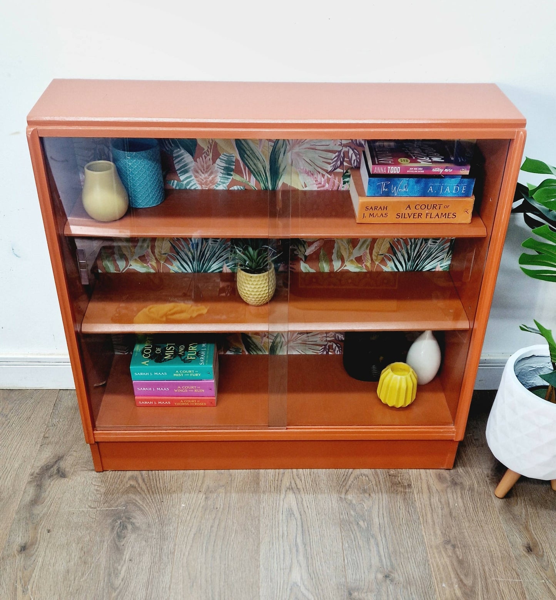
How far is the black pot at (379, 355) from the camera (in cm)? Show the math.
Opposite edges: (342, 356), (406, 356)
True size ≈ 19.7 cm
Size in pixels = 406 − 342 = 64 px
Focal length ≈ 610 px
Distance = focal length × true size / size in pixels = 610 × 19.7 / 64 = 187.8 cm
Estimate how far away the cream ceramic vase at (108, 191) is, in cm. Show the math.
Opposite edges: (105, 160), (105, 221)
True size ≈ 14.9 cm
Size in pixels = 221 − 160 = 61 px
Distance = focal length × true size / size in pixels = 610 × 14.9 / 61 = 149.0 cm
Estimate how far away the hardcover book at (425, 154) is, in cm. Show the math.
Opposite edges: (365, 155), (472, 155)
True size ≈ 25.7 cm
Size in pixels = 472 − 365 = 107 px
Distance = focal length × true size / size in pixels = 610 × 25.7 / 107 = 146.5 cm
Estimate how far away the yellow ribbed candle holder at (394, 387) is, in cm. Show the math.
Opposite edges: (396, 362), (396, 407)
True size ≈ 13.6 cm
Size in pixels = 407 − 362 = 45 px
Distance = focal length × true size / size in pixels = 610 × 13.6 / 45 = 184.4 cm
